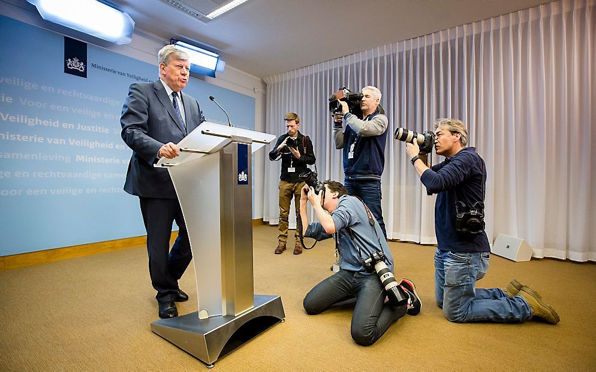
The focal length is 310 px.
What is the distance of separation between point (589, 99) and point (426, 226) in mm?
2124

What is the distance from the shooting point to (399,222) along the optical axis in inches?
174

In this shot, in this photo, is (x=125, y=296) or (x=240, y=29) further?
(x=240, y=29)

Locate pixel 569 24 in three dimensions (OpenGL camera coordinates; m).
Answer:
(2.89, 1.71, -3.30)

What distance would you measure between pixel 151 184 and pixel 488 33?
162 inches

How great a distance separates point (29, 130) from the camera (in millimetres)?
3043

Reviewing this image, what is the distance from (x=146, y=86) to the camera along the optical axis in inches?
71.4

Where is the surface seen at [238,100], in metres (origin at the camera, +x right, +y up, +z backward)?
(-1.02, 1.49, -5.39)

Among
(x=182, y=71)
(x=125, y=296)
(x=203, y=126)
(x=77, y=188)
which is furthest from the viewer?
(x=77, y=188)

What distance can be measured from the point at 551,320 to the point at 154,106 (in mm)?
2583

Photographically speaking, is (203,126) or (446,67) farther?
(446,67)

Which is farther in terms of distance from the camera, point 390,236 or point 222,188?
point 390,236

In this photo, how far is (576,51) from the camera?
325 centimetres

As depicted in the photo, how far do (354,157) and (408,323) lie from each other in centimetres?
135

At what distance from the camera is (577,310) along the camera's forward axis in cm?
202

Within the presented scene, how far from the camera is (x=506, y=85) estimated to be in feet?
11.9

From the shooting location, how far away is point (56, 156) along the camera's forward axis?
10.5ft

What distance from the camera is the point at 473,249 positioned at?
5.83ft

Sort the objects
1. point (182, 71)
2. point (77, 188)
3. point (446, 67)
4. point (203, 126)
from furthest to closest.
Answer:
point (446, 67)
point (77, 188)
point (182, 71)
point (203, 126)

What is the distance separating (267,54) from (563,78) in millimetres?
3697

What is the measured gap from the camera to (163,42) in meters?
4.21

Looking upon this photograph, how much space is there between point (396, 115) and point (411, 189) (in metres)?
1.07

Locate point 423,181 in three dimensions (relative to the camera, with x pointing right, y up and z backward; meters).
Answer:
(0.74, 0.02, -1.84)
